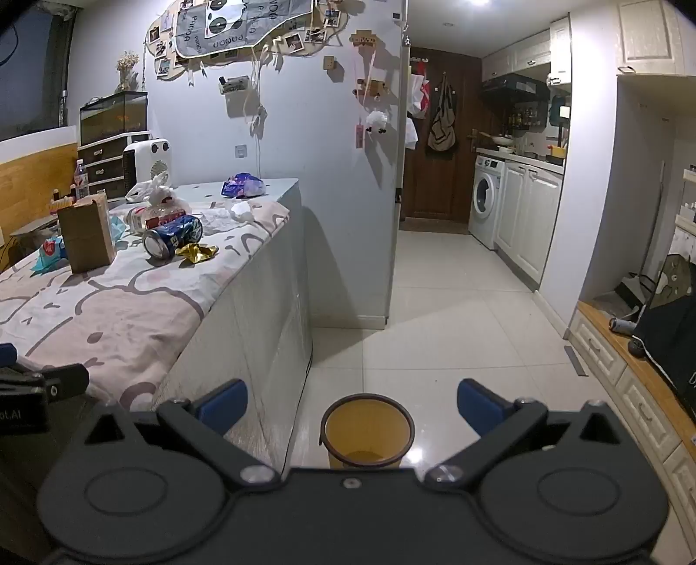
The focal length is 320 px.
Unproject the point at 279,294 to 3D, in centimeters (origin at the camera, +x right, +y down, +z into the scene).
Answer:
(-21.0, -1.9, 88.7)

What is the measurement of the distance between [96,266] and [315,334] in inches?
47.50

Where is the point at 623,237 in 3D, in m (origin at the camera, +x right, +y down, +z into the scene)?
(1.444, -0.346, 1.273)

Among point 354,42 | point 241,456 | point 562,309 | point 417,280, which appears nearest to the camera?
point 241,456

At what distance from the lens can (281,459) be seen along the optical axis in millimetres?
909

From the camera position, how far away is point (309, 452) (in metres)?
1.012

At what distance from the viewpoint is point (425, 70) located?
2.680m

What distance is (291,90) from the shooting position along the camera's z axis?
3.660 ft

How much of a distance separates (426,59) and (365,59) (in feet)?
7.549

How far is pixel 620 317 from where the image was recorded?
128.4 centimetres

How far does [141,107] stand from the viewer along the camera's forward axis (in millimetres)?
1046

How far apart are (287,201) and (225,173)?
52.0cm

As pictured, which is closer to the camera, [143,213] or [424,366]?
[143,213]

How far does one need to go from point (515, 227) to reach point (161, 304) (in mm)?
2526

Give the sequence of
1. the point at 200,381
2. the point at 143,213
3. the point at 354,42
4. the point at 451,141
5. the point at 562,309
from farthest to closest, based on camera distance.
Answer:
the point at 451,141 → the point at 562,309 → the point at 354,42 → the point at 143,213 → the point at 200,381

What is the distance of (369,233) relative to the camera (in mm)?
1431

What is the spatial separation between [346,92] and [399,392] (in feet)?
4.109

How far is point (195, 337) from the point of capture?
36.7cm

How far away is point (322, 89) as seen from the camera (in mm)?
1117

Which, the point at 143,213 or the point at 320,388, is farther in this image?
the point at 320,388

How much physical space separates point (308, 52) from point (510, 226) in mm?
2029

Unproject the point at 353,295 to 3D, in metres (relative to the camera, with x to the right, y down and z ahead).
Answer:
(-0.006, -0.028, 1.588)

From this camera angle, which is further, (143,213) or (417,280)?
(417,280)
